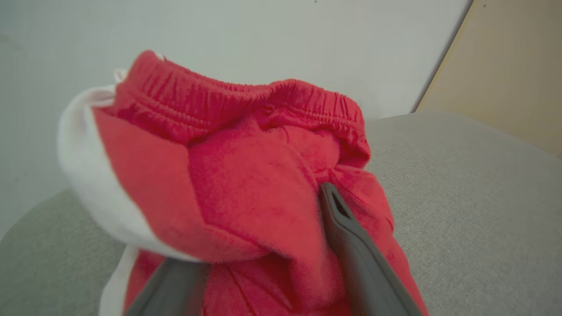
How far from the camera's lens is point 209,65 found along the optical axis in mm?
406

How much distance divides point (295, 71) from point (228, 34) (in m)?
0.182

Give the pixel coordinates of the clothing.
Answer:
(245, 175)

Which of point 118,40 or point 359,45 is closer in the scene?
point 118,40

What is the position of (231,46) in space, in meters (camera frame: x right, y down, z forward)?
(-0.092, -0.245, 0.406)

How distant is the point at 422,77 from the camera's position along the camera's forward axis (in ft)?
2.760

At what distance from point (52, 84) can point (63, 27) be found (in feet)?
0.271

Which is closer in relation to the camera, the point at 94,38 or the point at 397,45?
the point at 94,38

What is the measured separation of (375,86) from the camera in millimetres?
717

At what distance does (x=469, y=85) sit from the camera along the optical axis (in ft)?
2.403

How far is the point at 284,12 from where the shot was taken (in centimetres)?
41.7

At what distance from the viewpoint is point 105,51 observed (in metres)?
0.311

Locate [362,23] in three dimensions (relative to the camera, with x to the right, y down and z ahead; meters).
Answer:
(0.213, -0.387, 0.532)

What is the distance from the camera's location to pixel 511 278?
0.154 m

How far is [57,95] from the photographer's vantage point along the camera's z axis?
1.010ft

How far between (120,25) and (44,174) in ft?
0.946

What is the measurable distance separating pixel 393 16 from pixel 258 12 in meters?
0.419

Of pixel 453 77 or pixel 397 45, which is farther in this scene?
pixel 453 77
